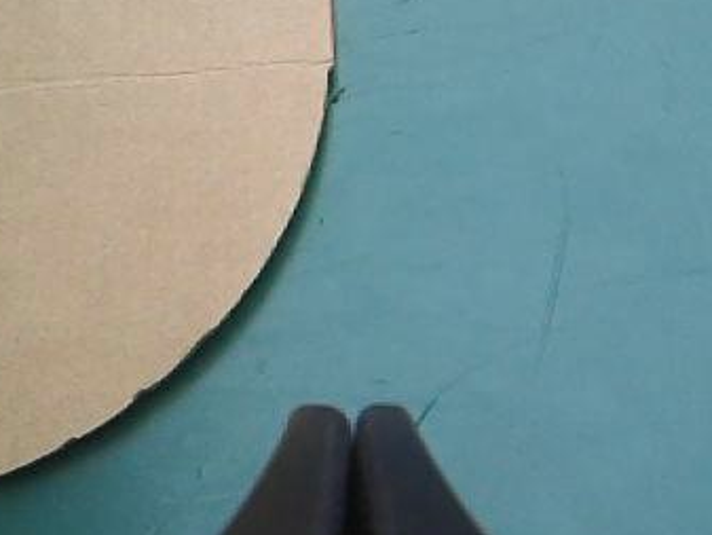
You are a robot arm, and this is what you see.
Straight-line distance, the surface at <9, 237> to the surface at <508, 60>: 4.8 inches.
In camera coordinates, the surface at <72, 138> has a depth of 9.6 inches.
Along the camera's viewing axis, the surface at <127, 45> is 9.9 inches out.
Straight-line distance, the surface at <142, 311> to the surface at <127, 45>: 2.7 inches.
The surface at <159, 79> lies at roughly 9.7 inches from the camera.
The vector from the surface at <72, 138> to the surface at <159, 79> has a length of 1.0 inches.
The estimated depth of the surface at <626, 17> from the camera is 9.7 inches.
